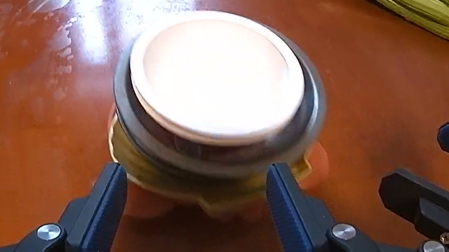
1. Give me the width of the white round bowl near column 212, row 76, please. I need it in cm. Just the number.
10.7
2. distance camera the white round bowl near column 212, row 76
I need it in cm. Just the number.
19.5
